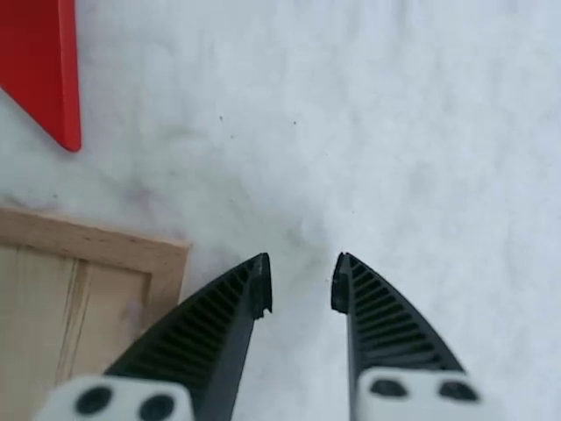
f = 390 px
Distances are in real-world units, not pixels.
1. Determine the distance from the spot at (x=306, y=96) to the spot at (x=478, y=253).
7.7cm
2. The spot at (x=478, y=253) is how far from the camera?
13.4cm
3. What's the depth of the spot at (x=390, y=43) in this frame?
12.4cm
